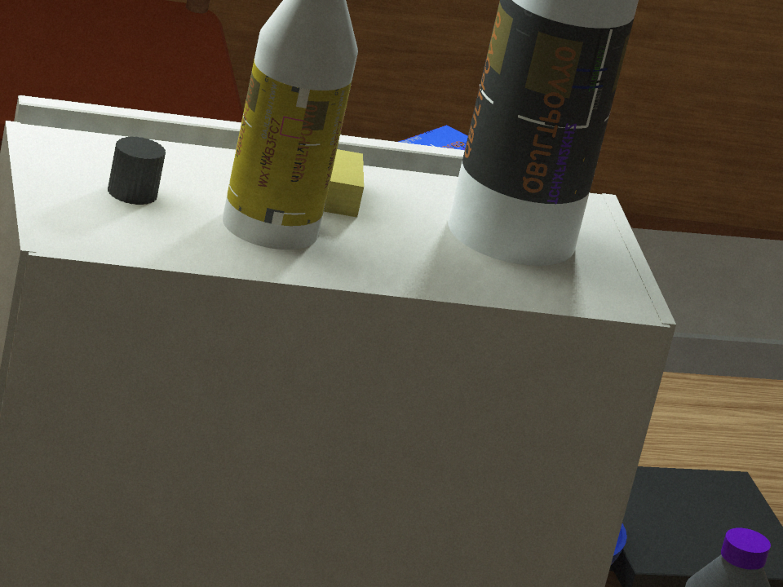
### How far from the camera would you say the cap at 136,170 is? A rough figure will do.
188 centimeters.

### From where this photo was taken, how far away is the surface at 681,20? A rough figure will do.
488 centimeters.

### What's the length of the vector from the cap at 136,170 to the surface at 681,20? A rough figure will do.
307 centimeters.

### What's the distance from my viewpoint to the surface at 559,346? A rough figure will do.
189 centimeters.

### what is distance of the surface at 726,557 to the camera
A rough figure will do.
218 centimeters.

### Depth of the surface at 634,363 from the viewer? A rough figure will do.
190 centimeters.

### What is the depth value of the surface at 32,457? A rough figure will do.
187 centimeters.

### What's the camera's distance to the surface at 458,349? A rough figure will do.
188 centimeters.

